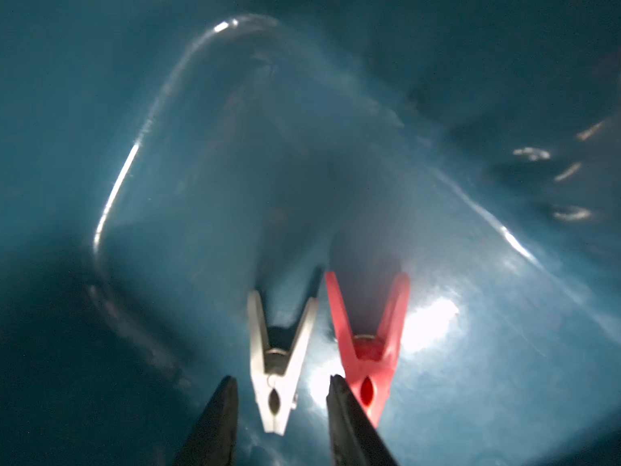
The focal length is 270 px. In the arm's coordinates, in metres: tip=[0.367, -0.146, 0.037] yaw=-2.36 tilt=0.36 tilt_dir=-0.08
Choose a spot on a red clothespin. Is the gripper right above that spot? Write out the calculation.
Red clothespin: pixel (368, 354)
Spot straight below the gripper: (284, 367)
Error right in the picture ≈ 0.031 m
Error up in the picture ≈ 0.011 m
Picture right, in the arm's axes = (cos(yaw), sin(yaw)) = (cos(-2.36), sin(-2.36)) = (-0.710, -0.704)
Picture up, in the arm's axes = (-sin(yaw), cos(yaw)) = (0.704, -0.710)
Move = error right × picture right + error up × picture up = 0.031 × (-0.710, -0.704) + 0.011 × (0.704, -0.710) = (-0.014, -0.030) m
New position = tip + move = (0.367, -0.146) + (-0.014, -0.030) = (0.353, -0.176) m
Length of the move = √((-0.014)² + (-0.030)²) = 0.033 m
Lined up (within 0.02 m)? 0.033 ≥ 0.02, so no
